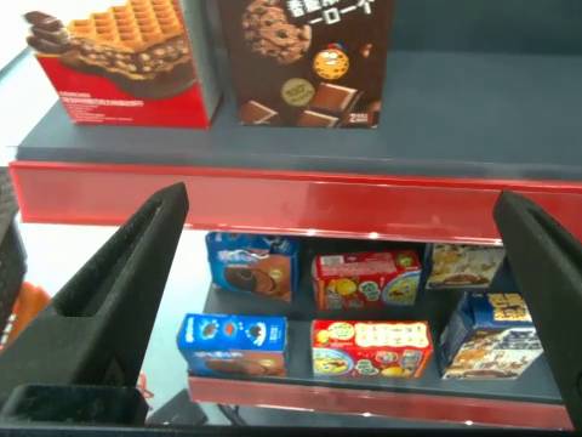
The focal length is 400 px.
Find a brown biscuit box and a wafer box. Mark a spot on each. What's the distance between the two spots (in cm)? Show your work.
Brown biscuit box: pixel (307, 44), depth ≈ 21.6 cm
Wafer box: pixel (121, 49), depth ≈ 22.4 cm
Offset across the image ≈ 10.5 cm
Depth offset = 22.4 - 21.6 = 0.8 cm
Straight-line distance = √(offset across the image² + depth offset²) = √(10.5² + 0.8²) = 10.5 cm
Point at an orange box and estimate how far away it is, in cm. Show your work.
Location: (359, 347)
Edge pixels: (313, 348), (431, 349)
Size in pixels = √((431 - 313)² + (349 - 348)²) = 118 px
Actual size ≈ 14.9 cm
Distance from the camera = focal length × actual size / size in pixels = 400 × 14.9 / 118 = 50.5 cm
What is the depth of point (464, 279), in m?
0.609
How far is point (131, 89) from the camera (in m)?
0.242
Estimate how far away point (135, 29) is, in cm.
21.6
